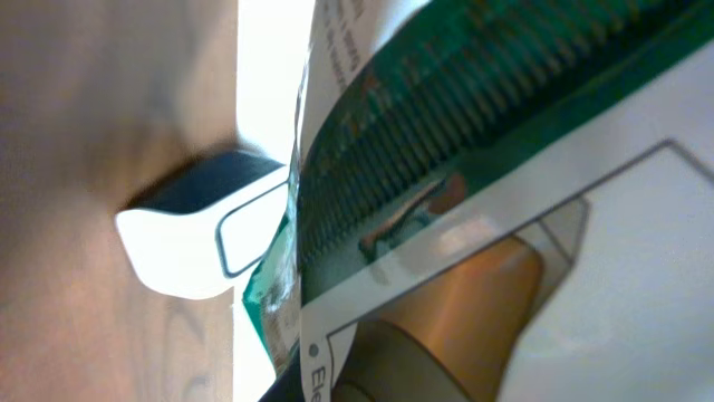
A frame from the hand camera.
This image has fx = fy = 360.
distance camera to the point at x=187, y=83 = 28 cm
distance camera to the point at x=193, y=35 = 27 cm
distance camera to the point at x=75, y=303 = 24 cm
distance camera to the point at x=102, y=175 = 23 cm
